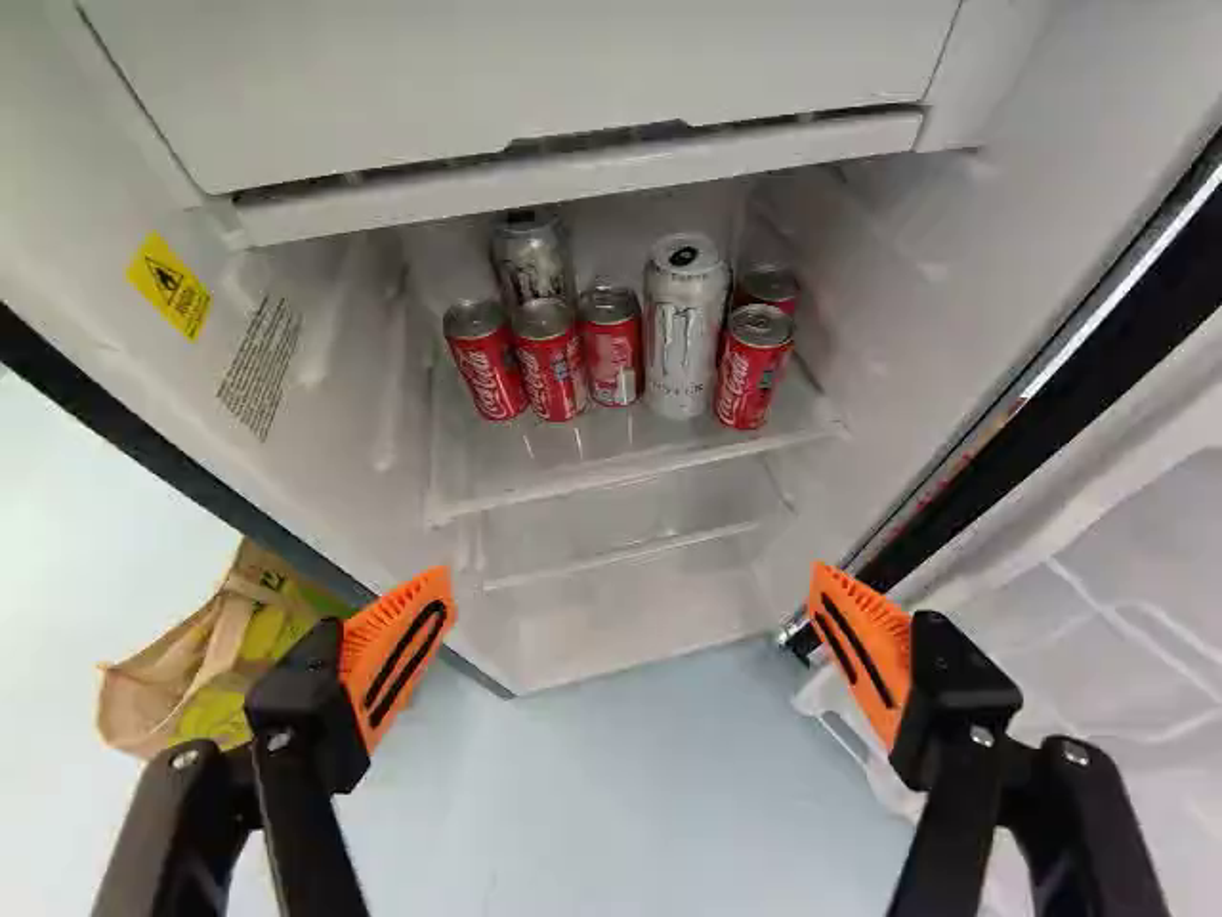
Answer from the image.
From the viewpoint of this photo, the tall white can at pixel x=682, y=329 is 0.358m away.
From the viewpoint of this photo, the silver can at pixel x=533, y=258 is 0.375m away.
From the viewpoint of this photo, the fridge door is 0.226m away.
From the viewpoint of this photo, the shelf is 0.414m away.
The breadth of the tall white can at pixel x=682, y=329 is about 0.062m.
At full length, the tall white can at pixel x=682, y=329 measures close to 0.156m.
